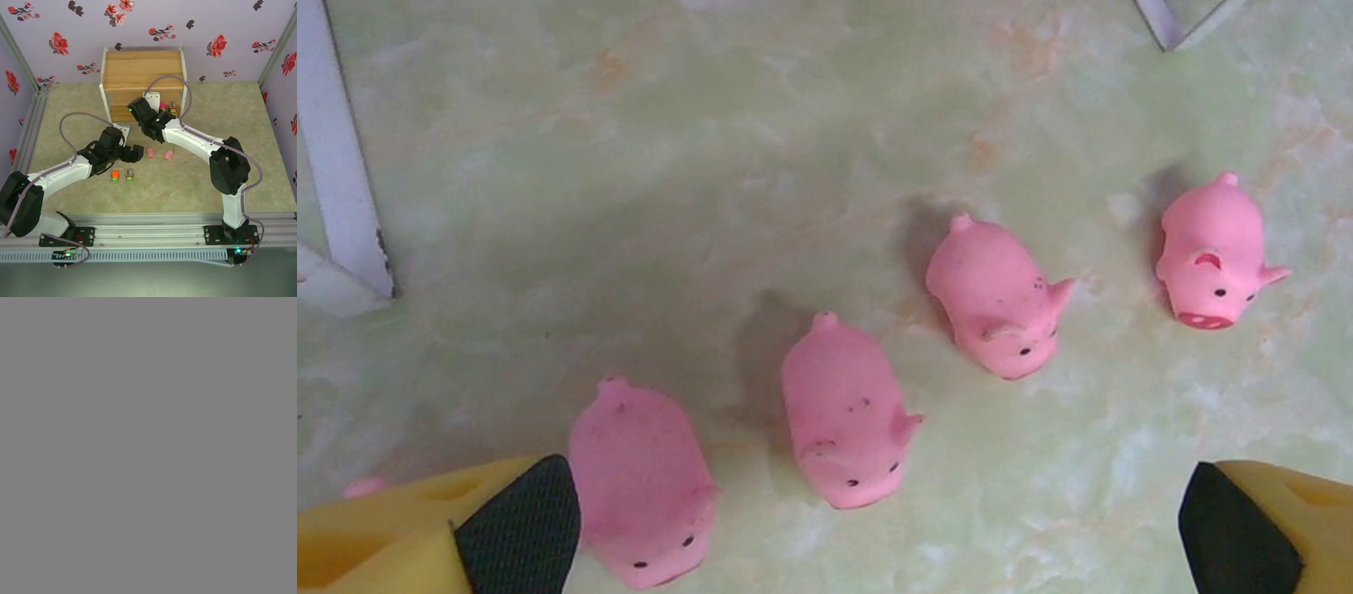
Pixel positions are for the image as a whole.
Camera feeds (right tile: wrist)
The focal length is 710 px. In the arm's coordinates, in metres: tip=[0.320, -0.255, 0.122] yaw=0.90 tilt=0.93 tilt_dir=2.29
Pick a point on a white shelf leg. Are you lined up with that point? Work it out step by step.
White shelf leg: at (343, 157)
Going straight down, the gripper lands at: (788, 484)
Gap right in the picture ≈ -0.127 m
Gap up in the picture ≈ 0.080 m
Picture right, in the arm's axes = (cos(yaw), sin(yaw)) = (cos(0.90), sin(0.90)) = (0.622, 0.783)
Picture up, in the arm's axes = (-sin(yaw), cos(yaw)) = (-0.783, 0.622)
Move = gap right × picture right + gap up × picture up = -0.127 × (0.622, 0.783) + 0.080 × (-0.783, 0.622) = (-0.142, -0.050) m
Target = tip + move = (0.320, -0.255) + (-0.142, -0.050) = (0.178, -0.305) m
Distance to move = √((-0.142)² + (-0.050)²) = 0.151 m
Lined up (within 0.02 m)? 0.151 ≥ 0.02, so no
